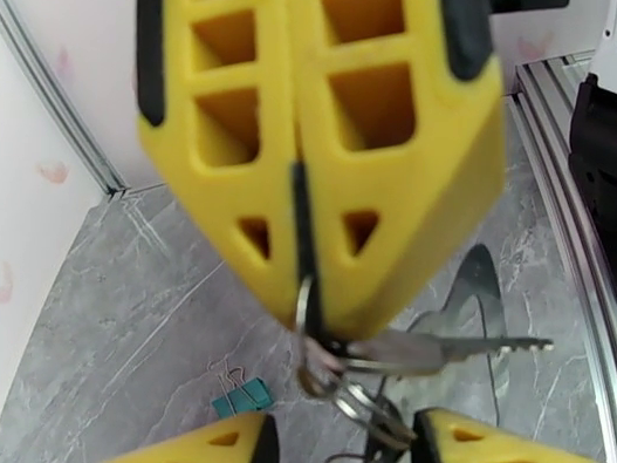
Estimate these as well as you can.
The fingertips would draw level with the teal binder clip @ (244, 395) after a forward move of 21.6 cm.
The TCP must translate sideways to align with the teal binder clip @ (244, 395), by 9.6 cm left.
